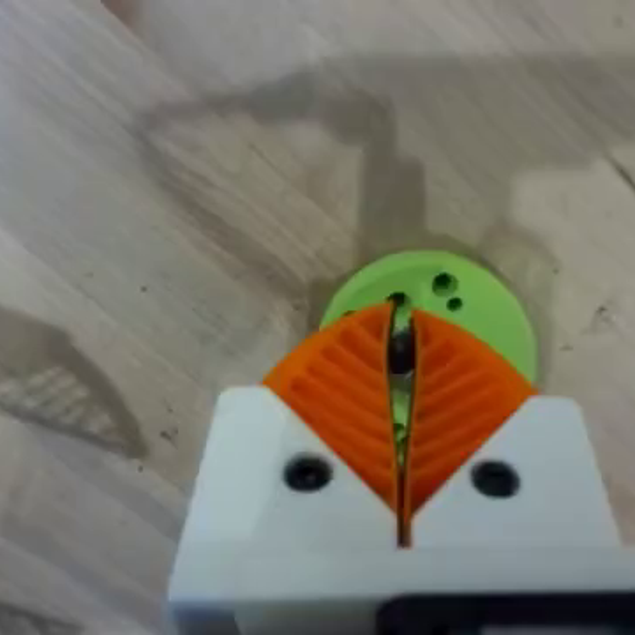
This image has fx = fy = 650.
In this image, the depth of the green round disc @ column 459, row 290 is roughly 246 mm.
